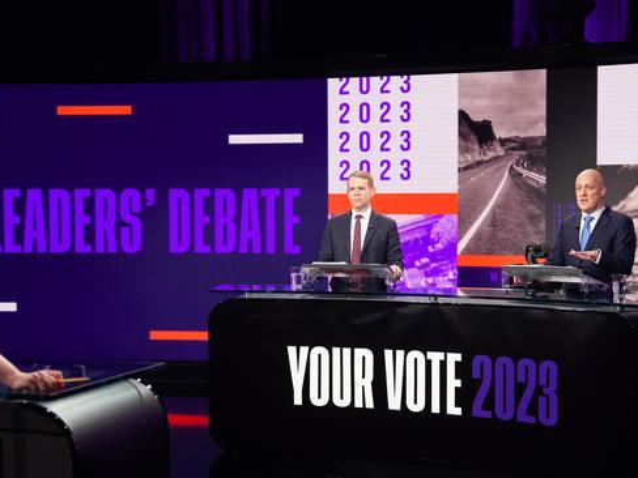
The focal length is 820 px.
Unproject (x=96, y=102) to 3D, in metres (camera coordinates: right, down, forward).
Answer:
(-1.76, -1.08, 6.42)

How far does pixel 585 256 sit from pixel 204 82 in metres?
3.51

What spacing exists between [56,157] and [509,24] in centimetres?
372

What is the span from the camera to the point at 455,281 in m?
6.05

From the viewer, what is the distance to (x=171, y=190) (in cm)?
642

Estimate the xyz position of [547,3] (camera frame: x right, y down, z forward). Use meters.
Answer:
(1.73, -1.79, 6.31)

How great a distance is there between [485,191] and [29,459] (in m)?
4.38

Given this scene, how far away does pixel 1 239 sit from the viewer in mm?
6436

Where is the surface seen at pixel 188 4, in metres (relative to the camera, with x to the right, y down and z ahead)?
(-1.10, -1.98, 6.91)

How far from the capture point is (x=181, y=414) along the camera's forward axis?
5.43 metres

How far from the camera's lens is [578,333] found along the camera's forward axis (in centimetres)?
352

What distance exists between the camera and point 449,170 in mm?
6054

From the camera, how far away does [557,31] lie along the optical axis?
6285 mm

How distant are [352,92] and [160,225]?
1819 millimetres

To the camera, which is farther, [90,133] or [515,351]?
[90,133]

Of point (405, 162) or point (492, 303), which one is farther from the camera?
point (405, 162)

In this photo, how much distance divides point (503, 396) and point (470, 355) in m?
0.23

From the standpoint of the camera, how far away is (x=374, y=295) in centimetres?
400

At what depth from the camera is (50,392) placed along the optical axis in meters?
2.19

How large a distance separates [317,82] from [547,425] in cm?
348
